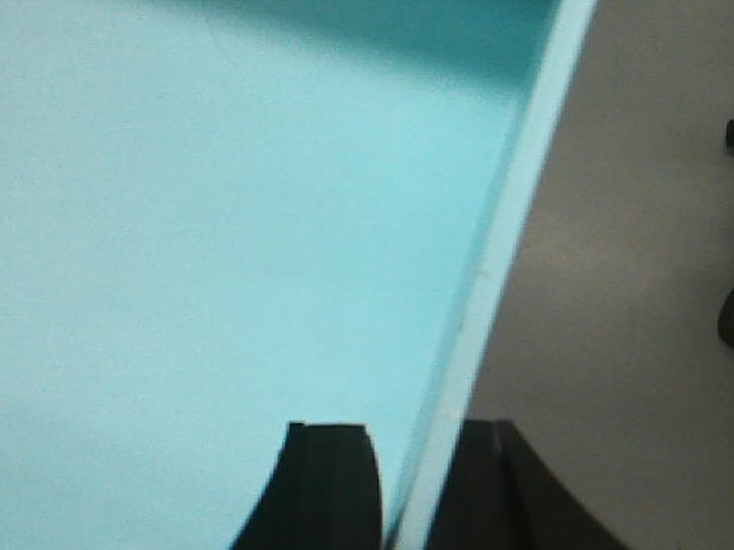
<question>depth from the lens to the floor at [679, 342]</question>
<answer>133.7 centimeters</answer>
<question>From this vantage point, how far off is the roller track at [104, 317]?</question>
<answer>I don't see a roller track.</answer>
